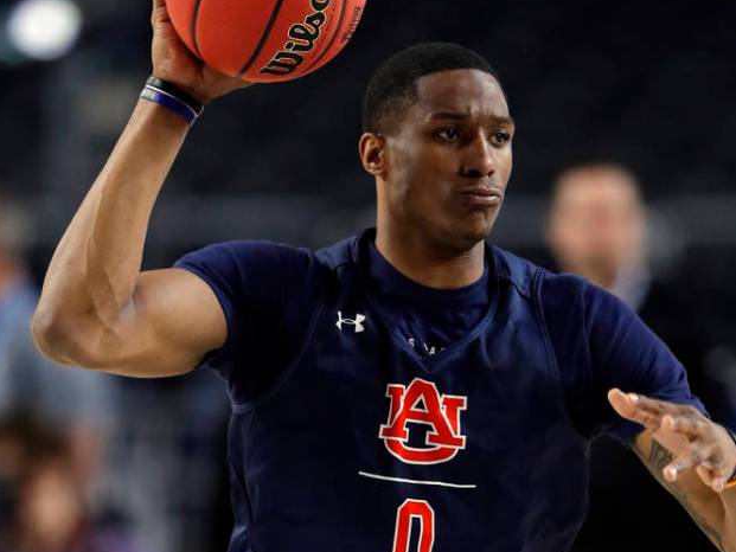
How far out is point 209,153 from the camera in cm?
2895

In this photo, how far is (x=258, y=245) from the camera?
6.29 meters

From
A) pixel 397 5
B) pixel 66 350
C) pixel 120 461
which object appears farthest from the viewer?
pixel 397 5

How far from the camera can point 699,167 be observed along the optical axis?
27.5 meters

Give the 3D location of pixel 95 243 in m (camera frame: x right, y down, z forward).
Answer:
(-0.47, -0.06, 5.69)

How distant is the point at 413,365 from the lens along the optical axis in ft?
20.3

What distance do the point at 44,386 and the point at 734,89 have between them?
18033mm

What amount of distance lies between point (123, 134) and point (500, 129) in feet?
2.43

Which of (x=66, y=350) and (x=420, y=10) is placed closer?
(x=66, y=350)

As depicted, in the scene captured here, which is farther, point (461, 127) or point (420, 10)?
point (420, 10)

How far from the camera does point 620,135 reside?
28749 millimetres

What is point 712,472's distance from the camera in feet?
18.4

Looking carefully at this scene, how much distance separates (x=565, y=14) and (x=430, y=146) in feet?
89.1

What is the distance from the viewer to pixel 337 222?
1989cm

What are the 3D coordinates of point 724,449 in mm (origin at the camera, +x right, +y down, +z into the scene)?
(607, 295, 5649)

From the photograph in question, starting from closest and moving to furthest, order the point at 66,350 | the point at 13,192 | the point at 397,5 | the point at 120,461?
the point at 66,350
the point at 120,461
the point at 13,192
the point at 397,5

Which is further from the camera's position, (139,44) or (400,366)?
(139,44)

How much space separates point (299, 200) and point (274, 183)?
3.72 meters

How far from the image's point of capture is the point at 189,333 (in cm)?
590

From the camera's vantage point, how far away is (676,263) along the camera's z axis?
1982 centimetres

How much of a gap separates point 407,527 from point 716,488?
23.9 inches

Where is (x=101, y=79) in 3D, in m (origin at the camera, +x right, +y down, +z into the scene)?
(-1.60, -1.17, 19.90)

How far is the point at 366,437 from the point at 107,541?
7.42m
